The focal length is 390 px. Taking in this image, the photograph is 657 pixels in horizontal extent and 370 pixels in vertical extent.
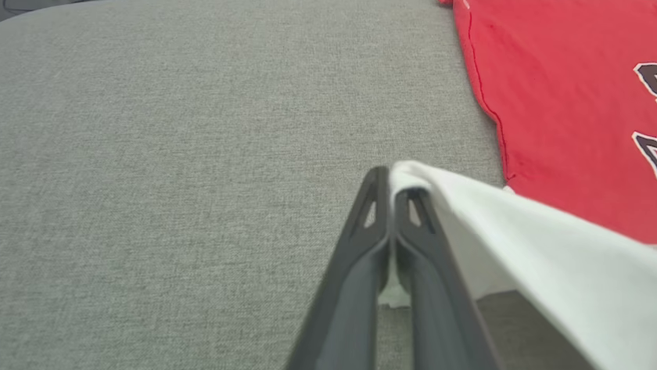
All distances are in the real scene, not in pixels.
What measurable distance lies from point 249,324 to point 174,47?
22.4 centimetres

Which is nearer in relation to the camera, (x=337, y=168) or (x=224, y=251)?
(x=224, y=251)

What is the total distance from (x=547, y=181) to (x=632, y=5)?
0.929 ft

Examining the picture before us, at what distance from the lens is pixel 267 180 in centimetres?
20.5

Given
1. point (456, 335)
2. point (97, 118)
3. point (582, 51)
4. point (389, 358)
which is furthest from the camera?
point (582, 51)

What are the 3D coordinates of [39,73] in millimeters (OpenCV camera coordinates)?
(-206, -81, 286)

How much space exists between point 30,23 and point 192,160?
10.70 inches

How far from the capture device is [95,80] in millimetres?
271

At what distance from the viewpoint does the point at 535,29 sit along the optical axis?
292 mm

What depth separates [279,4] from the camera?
1.142 ft

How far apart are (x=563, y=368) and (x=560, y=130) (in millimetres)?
133

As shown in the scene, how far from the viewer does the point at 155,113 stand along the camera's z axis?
0.243 metres

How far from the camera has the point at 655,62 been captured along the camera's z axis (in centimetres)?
25.8

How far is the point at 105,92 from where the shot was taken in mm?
262

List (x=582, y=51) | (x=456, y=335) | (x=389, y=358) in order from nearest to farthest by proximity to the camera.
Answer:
(x=456, y=335) < (x=389, y=358) < (x=582, y=51)

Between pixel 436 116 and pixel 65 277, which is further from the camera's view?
pixel 436 116

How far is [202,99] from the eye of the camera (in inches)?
9.81

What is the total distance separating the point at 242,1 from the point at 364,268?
0.353 meters

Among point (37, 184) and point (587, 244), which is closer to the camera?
point (587, 244)

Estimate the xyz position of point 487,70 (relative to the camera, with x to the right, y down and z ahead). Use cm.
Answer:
(11.1, -8.1, 24.9)

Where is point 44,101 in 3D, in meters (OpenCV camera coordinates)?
(-0.184, -0.055, 0.262)

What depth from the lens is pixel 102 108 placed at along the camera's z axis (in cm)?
25.1

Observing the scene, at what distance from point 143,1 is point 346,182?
30.8cm
